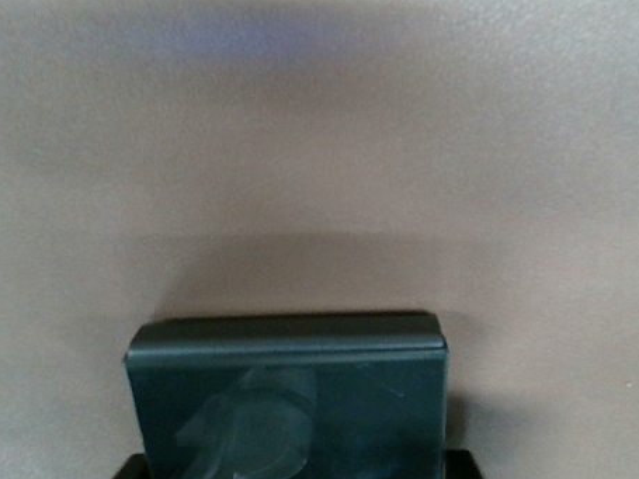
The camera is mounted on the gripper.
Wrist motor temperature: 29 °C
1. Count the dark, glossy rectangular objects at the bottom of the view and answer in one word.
One
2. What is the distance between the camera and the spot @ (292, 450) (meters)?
~0.125 m
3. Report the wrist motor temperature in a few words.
29 °C
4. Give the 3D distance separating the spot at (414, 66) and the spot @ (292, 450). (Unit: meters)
~0.088 m
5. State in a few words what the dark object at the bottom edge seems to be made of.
Smooth, shiny plastic or metal
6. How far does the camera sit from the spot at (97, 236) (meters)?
~0.120 m
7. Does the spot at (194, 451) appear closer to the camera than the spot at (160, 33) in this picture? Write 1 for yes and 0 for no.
0
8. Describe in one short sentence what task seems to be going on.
No clear task can be made out, as only a plain surface lies ahead of the camera.
